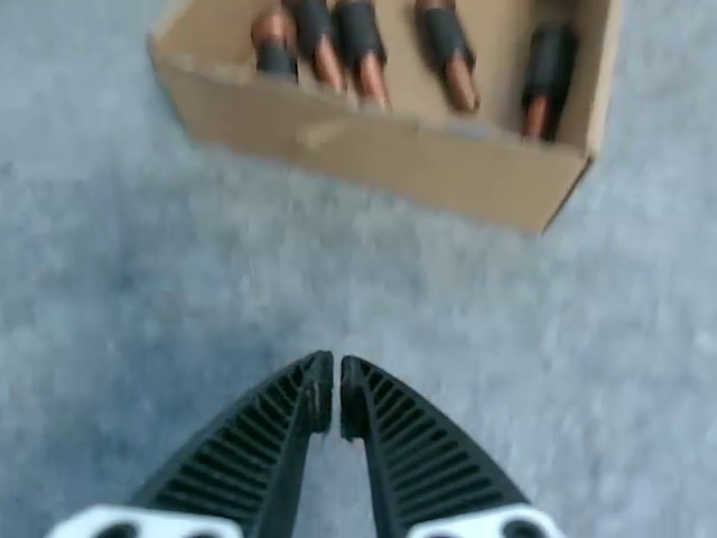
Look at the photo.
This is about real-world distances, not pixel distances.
How much distance lies between pixel x=301, y=101 and pixel x=664, y=39, point to point?
Roughly 0.194 m in a straight line.

Let me know the depth of pixel x=373, y=206.
Depth: 0.198 m.

Hey, which is nearer the camera, pixel x=347, y=377 or pixel x=301, y=101?
Pixel x=347, y=377 is closest.

